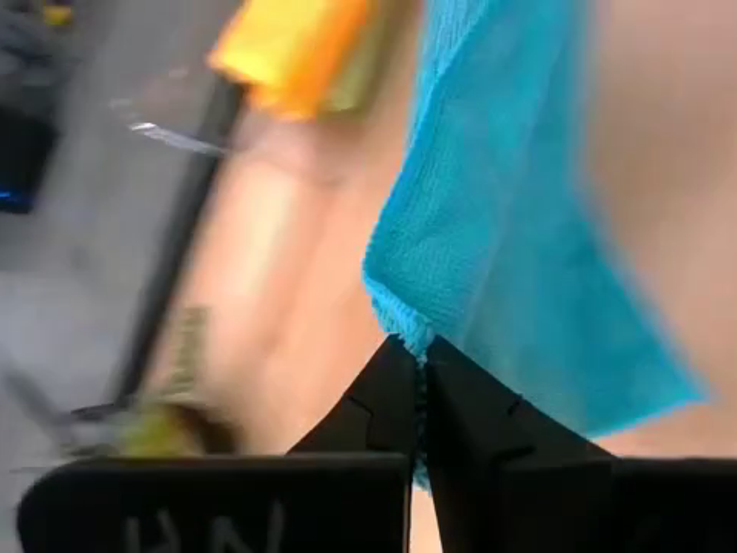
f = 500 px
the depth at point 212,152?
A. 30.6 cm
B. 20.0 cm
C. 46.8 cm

C.

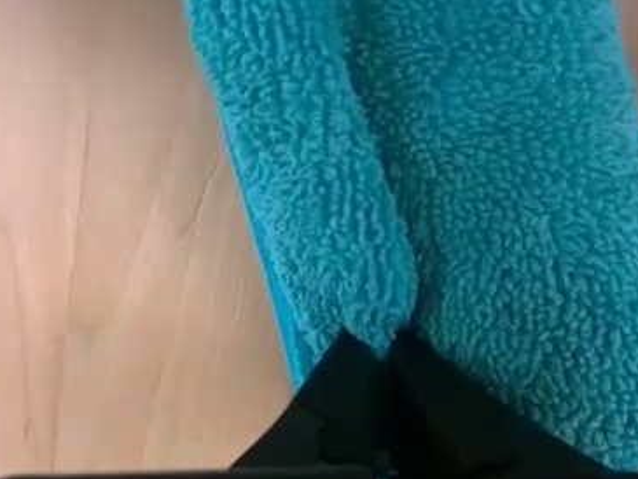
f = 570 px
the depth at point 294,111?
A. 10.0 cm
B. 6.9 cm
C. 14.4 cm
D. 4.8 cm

A.

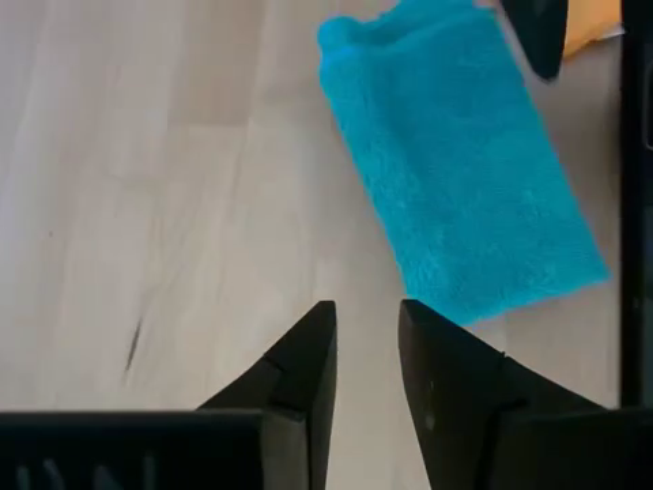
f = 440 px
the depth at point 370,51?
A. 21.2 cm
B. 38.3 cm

A.

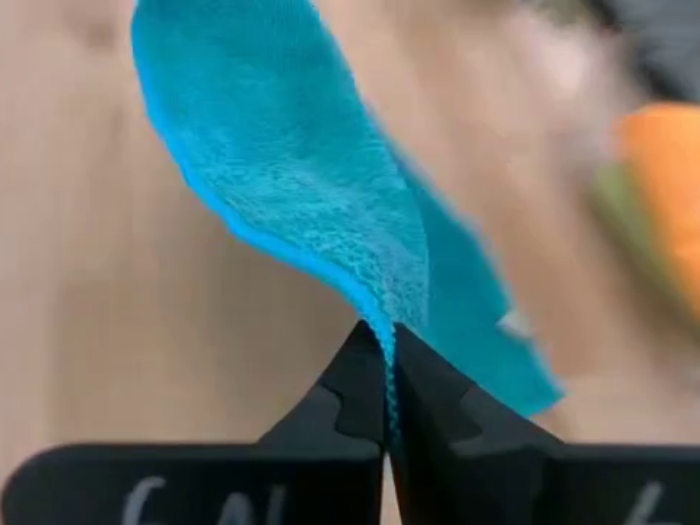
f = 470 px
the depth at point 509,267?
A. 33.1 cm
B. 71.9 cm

A.

